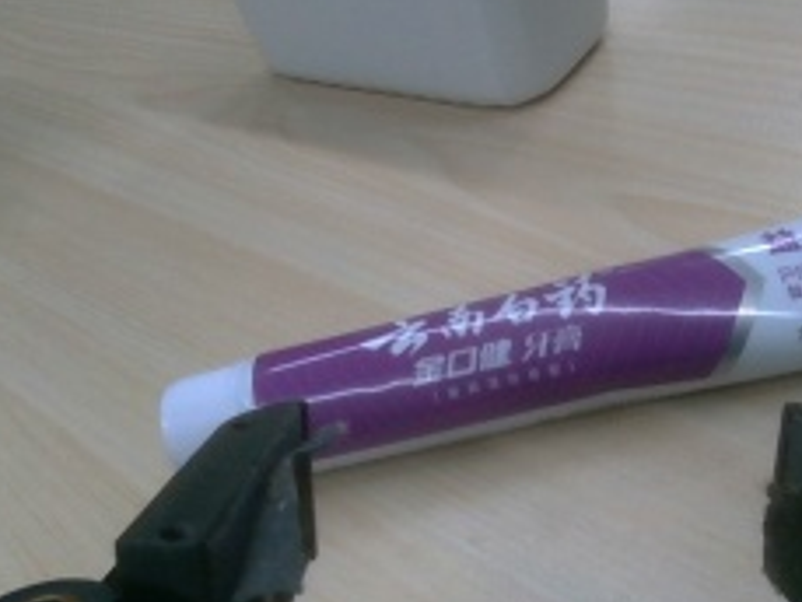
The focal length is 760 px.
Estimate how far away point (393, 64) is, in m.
0.280
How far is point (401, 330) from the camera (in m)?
0.171
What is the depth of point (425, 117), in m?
0.280
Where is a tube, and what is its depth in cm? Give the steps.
Location: (607, 330)
Opposite edges: (594, 275), (620, 401)
Apparent span = √((620 − 594)² + (401 − 275)²) = 129 px
True span ≈ 2.9 cm
Distance from the camera = focal length × true span ÷ apparent span = 760 × 2.9 ÷ 129 = 17.1 cm
